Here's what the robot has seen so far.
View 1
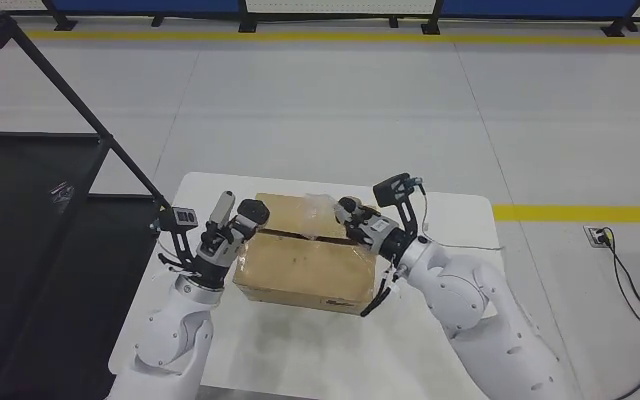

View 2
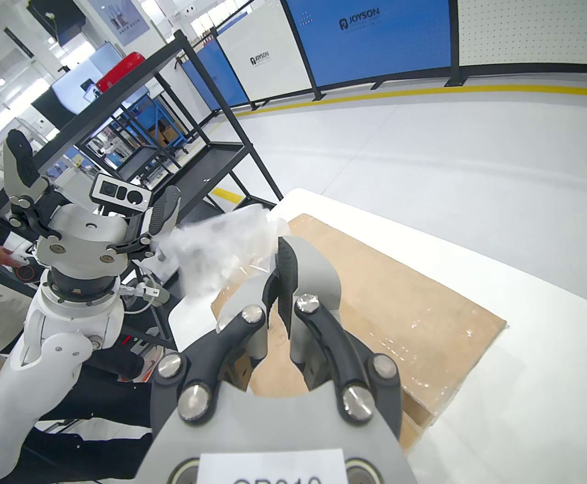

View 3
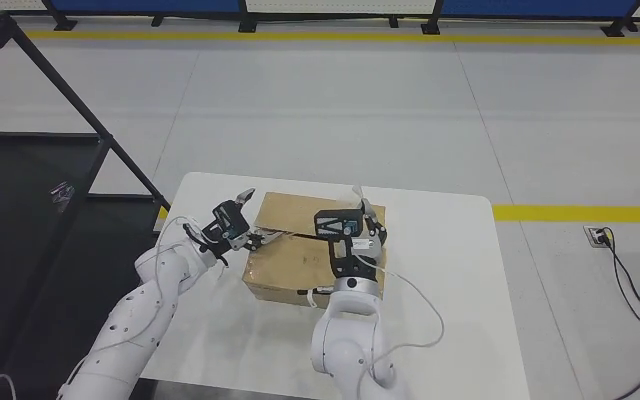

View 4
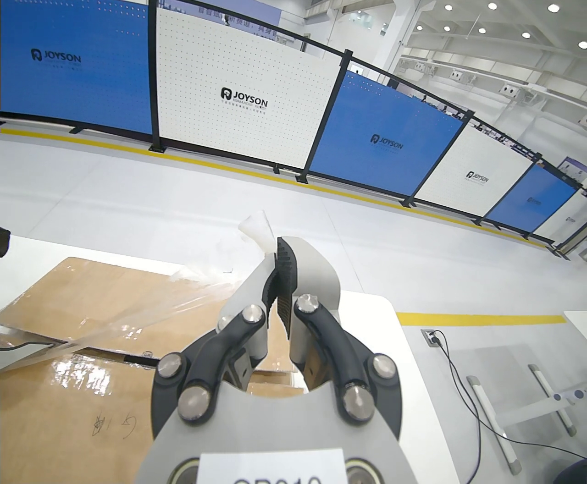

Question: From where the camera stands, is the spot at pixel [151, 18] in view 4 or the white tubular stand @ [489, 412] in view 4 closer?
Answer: Of the spot at pixel [151, 18] in view 4 and the white tubular stand @ [489, 412] in view 4, the lower depth value goes to the white tubular stand @ [489, 412] in view 4.

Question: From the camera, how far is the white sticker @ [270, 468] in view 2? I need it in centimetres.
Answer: The z-distance from the camera to the white sticker @ [270, 468] in view 2 is 5.8 cm.

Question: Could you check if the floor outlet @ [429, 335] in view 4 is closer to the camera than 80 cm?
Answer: no

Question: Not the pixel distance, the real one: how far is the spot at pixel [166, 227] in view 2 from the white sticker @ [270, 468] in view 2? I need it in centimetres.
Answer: The spot at pixel [166, 227] in view 2 and the white sticker @ [270, 468] in view 2 are 22.9 cm apart.

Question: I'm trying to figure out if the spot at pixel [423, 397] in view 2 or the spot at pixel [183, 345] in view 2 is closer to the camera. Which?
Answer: Measured from the camera, the closer of the spot at pixel [423, 397] in view 2 and the spot at pixel [183, 345] in view 2 is the spot at pixel [423, 397] in view 2.

